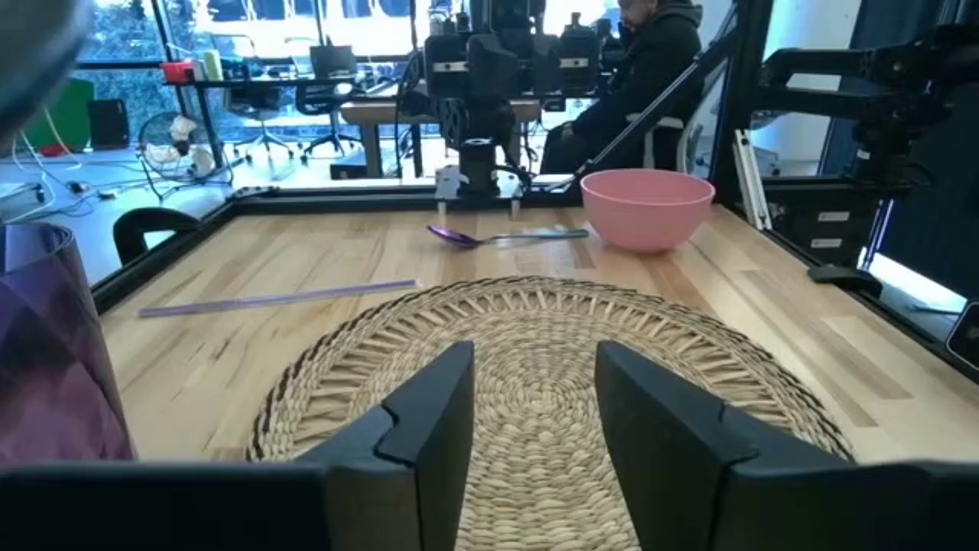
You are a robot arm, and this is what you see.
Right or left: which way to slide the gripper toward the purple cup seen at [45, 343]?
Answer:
Left, that's it.
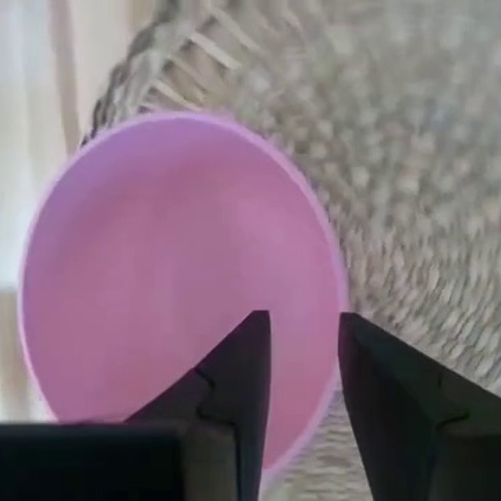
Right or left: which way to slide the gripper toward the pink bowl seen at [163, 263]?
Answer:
Left, that's it.
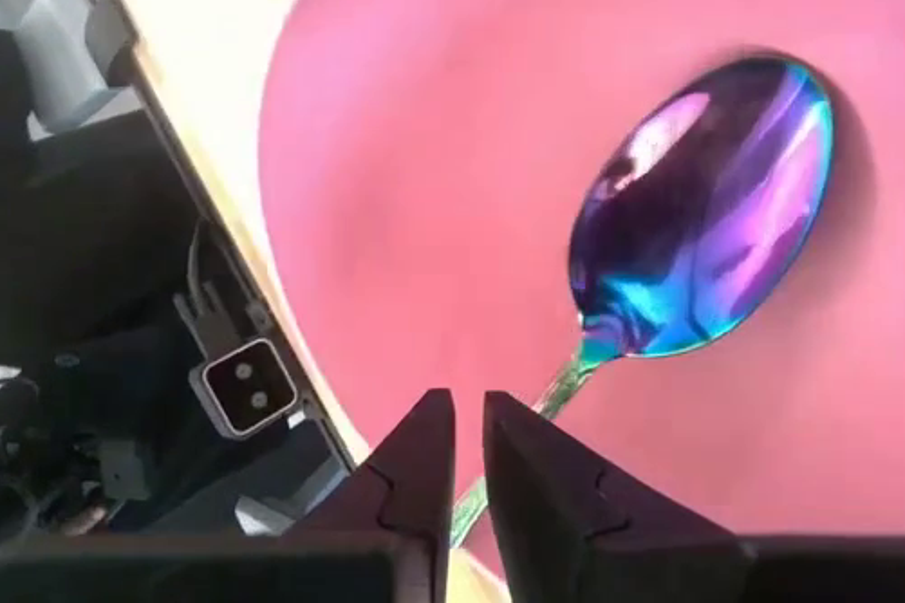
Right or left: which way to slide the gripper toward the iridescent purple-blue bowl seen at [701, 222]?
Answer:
Right, that's it.
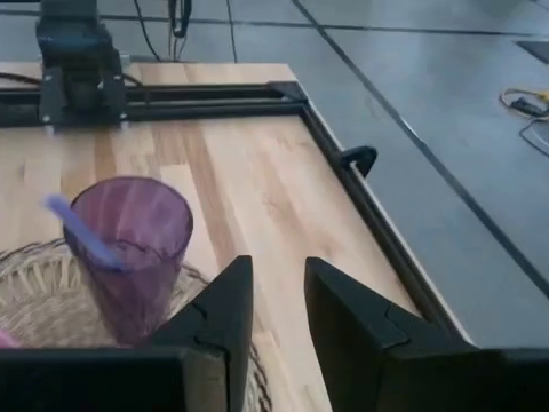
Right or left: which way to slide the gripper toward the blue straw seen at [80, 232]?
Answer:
Left, that's it.
